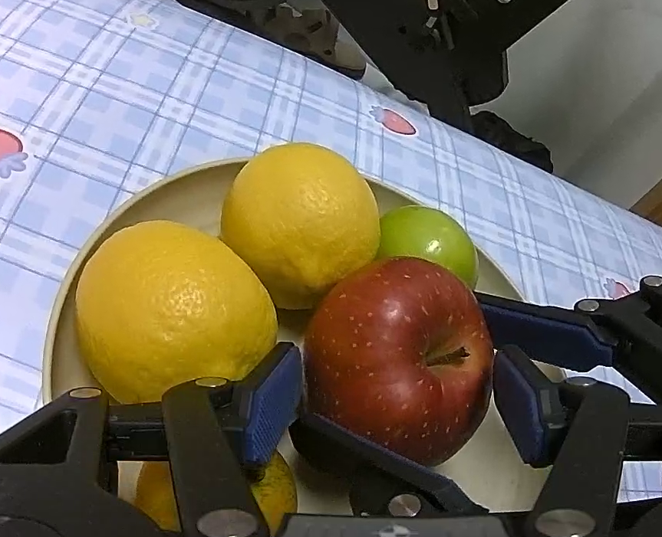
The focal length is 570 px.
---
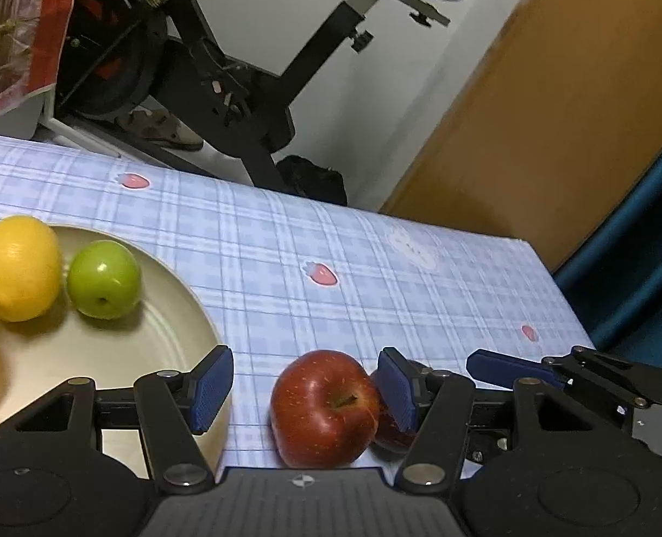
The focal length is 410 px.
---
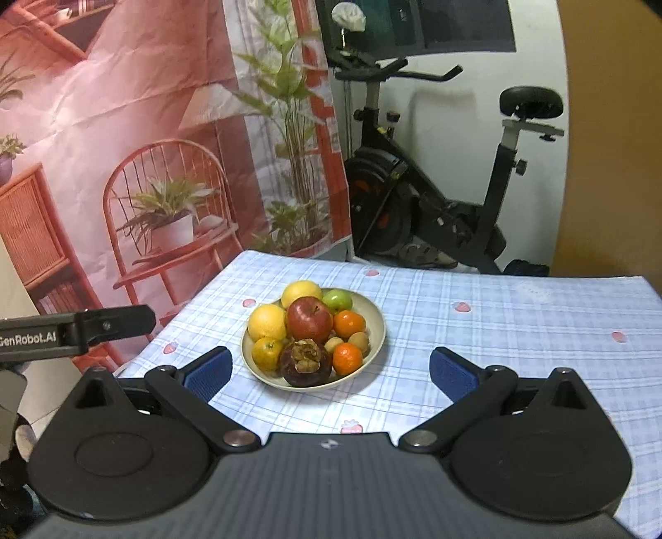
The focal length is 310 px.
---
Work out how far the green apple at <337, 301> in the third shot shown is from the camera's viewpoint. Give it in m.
0.419 metres

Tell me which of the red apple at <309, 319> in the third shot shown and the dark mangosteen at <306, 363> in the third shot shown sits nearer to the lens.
the dark mangosteen

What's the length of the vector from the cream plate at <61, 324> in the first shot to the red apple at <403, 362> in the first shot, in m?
0.096 metres

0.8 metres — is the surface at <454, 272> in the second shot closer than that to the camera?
yes

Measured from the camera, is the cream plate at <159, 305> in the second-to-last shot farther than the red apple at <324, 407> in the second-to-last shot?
yes

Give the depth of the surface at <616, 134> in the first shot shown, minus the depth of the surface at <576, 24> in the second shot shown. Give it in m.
0.691 metres

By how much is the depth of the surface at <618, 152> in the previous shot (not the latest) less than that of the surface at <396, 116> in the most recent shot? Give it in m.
0.548 metres

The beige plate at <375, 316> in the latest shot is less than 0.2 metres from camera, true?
no

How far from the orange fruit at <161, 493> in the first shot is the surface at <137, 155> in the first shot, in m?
0.150 metres

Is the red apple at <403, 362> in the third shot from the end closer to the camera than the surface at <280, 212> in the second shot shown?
yes

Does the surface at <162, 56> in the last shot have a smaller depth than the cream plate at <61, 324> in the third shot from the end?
no

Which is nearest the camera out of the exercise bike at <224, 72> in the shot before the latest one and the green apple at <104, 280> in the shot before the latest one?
the green apple

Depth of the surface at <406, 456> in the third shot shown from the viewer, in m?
0.050 metres

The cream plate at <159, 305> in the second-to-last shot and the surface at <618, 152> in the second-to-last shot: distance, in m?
0.632 metres

